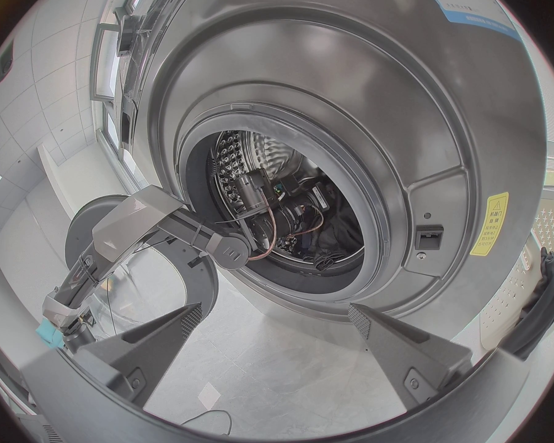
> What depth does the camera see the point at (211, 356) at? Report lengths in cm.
51.9 cm
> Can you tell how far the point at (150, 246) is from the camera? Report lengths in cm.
28.2 cm
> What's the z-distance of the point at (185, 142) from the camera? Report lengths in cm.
16.4 cm
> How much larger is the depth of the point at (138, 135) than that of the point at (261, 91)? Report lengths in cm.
10.7 cm
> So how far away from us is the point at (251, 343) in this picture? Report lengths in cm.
52.2 cm
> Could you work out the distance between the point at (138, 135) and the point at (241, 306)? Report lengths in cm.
75.5 cm
